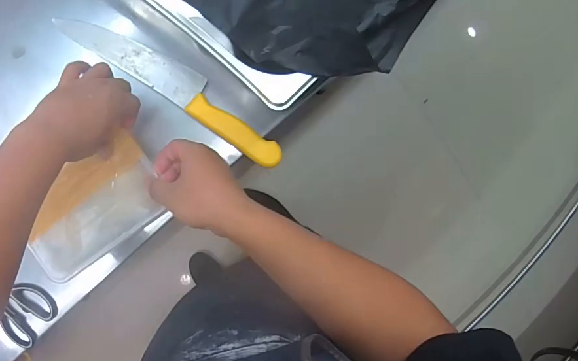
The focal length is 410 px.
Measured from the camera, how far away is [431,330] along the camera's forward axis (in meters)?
0.345

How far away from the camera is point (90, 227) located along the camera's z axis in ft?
1.462

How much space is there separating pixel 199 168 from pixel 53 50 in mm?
316

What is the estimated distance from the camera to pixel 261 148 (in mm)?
509

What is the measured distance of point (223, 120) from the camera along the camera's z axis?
0.507m

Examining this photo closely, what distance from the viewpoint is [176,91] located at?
0.507 m

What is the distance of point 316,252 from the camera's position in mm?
368

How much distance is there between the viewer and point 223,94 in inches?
20.43

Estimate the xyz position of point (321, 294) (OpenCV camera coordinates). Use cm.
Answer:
(3.2, 10.2, 36.0)

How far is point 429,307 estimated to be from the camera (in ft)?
1.164

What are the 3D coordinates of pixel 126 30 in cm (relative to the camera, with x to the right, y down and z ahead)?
(-20.7, -21.6, 50.2)

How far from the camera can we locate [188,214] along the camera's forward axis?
0.385 metres

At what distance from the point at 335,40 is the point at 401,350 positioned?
287mm

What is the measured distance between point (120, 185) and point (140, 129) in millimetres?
117

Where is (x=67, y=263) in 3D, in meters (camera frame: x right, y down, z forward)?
(-0.273, 0.101, 0.442)

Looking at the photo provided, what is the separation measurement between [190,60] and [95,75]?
0.529 ft
